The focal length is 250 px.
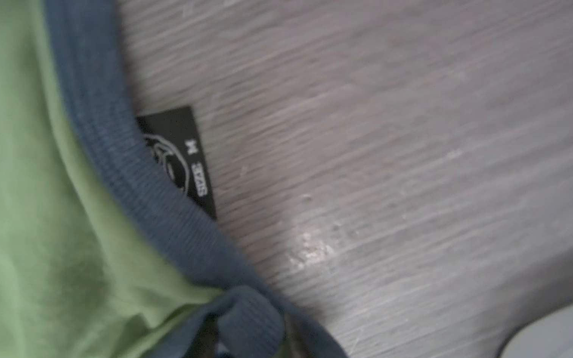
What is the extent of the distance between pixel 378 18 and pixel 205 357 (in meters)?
0.106

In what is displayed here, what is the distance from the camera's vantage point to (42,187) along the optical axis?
7.0 cm

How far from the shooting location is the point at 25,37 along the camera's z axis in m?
0.063

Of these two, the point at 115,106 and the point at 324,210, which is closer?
the point at 115,106

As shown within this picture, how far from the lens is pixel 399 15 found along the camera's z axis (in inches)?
3.42

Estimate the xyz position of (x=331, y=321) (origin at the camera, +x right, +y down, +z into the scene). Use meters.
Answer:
(0.018, 0.057, 0.112)

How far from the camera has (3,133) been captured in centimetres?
6.5

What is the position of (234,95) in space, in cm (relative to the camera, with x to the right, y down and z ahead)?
(-1.8, -2.6, 8.2)

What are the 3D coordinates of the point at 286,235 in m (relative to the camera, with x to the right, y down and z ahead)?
(-0.001, 0.021, 0.098)

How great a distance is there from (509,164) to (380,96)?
57 millimetres

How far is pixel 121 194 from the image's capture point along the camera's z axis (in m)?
0.076

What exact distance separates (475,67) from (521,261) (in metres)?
0.079

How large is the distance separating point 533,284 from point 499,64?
8.9cm

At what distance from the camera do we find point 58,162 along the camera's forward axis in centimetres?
7.1

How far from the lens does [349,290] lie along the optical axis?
10.9 centimetres

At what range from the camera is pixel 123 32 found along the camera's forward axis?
71mm

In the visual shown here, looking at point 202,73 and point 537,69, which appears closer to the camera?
point 202,73

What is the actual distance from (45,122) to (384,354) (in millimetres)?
156

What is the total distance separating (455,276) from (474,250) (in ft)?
0.042

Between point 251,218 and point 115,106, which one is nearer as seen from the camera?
point 115,106

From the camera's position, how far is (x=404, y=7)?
87mm
